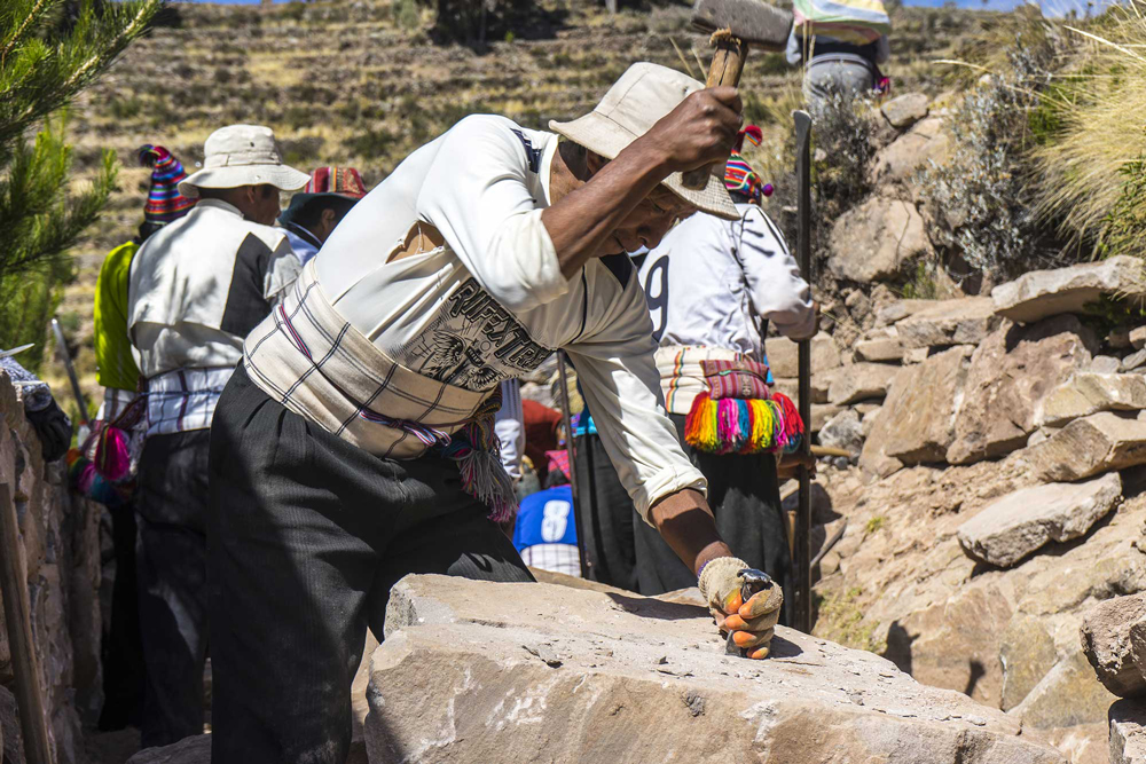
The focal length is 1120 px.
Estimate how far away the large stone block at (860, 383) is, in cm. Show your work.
Opposite edges: (829, 384), (901, 368)
Physical size ≈ 39.8 cm
Size in the image = √((901 − 829)² + (384 − 368)²) = 74 px
Distance = focal length × physical size ÷ size in the image = 1120 × 39.8 ÷ 74 = 602.4 cm
